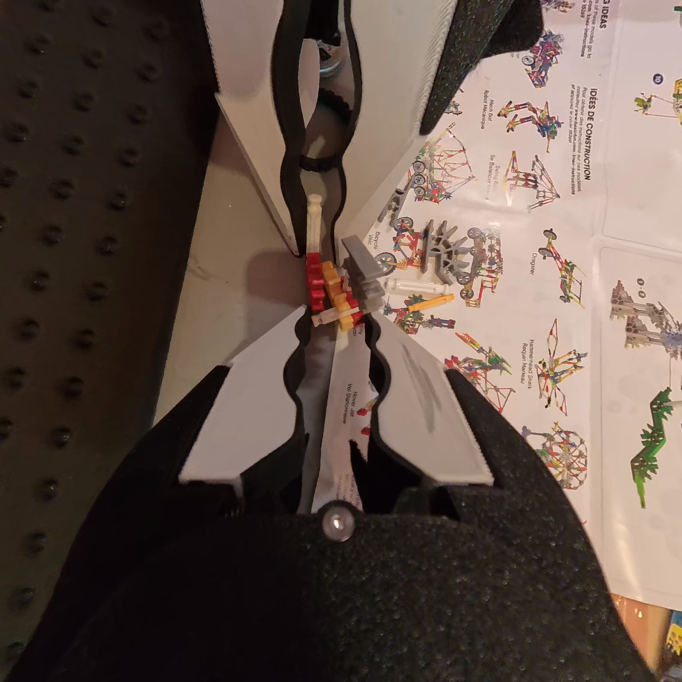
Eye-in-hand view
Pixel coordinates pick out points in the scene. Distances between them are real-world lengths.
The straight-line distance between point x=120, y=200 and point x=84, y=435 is 108 mm.
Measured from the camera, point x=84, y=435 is 125 mm away.
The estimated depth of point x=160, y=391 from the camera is 148 mm.
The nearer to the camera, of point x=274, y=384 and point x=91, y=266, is point x=274, y=384.
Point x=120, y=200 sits 133 mm from the camera.
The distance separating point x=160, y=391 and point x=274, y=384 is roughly 96 mm.
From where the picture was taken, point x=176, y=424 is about 74 mm away.
